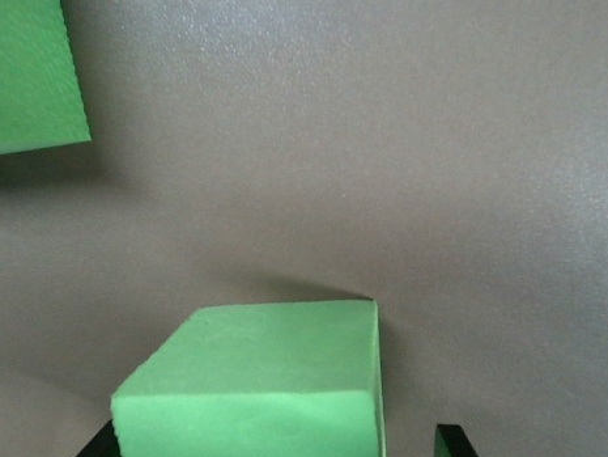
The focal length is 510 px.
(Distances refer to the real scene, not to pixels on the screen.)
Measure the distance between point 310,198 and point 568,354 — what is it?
0.326ft

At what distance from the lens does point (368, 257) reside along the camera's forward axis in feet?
0.531

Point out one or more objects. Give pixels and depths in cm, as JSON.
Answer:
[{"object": "green block", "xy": [255, 441], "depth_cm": 10.9}]

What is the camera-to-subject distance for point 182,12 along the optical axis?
0.152 metres

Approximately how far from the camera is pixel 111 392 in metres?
0.179

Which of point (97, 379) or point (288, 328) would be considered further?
point (97, 379)

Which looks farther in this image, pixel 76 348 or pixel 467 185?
pixel 76 348

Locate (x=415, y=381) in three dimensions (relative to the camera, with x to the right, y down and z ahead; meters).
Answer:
(0.038, 0.052, 0.169)

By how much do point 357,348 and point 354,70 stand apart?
0.081 meters

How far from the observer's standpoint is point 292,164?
0.158 meters

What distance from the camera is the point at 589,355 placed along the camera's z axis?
16.2cm

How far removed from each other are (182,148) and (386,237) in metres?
0.070

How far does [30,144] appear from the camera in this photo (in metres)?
0.135

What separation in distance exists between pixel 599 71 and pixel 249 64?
0.334 feet

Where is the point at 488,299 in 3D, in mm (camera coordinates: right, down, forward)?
(60, 23, 161)

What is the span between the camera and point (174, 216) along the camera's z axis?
0.165m

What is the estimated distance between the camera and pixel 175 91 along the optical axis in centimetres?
15.7

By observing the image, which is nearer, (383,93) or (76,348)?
(383,93)
